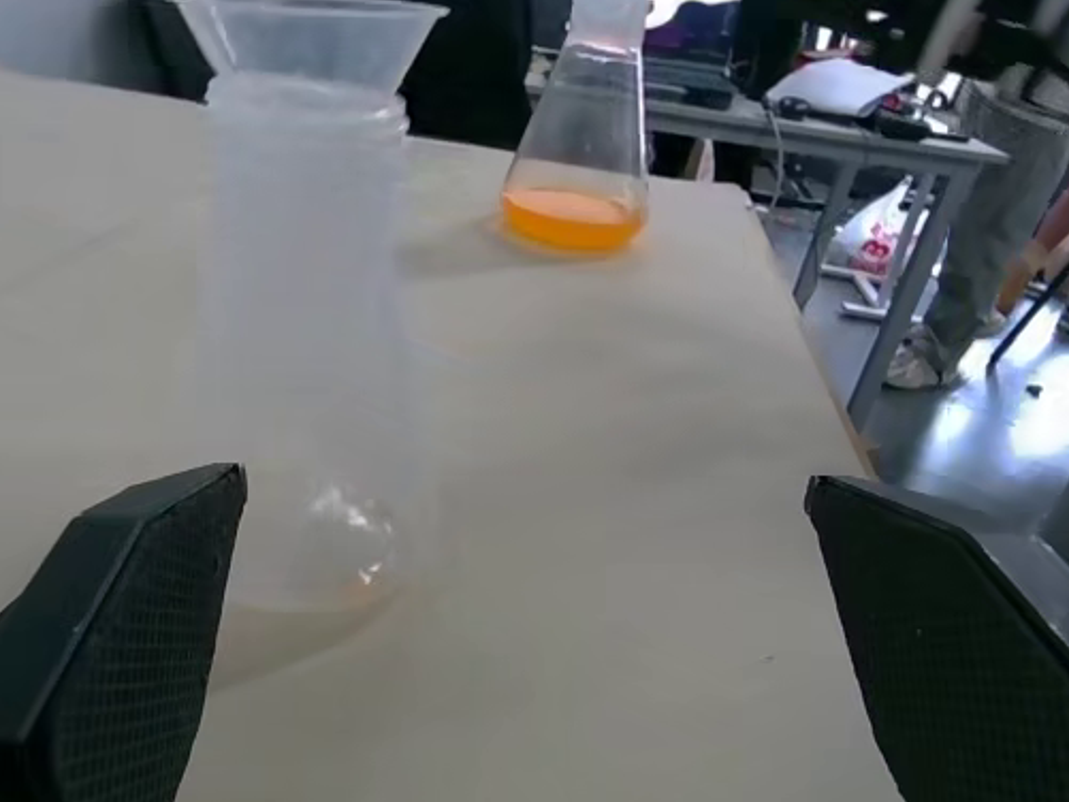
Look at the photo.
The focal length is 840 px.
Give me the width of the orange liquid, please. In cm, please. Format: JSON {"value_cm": 3.2}
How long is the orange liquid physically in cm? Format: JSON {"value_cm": 8.1}
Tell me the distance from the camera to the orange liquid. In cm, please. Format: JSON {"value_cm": 49.0}
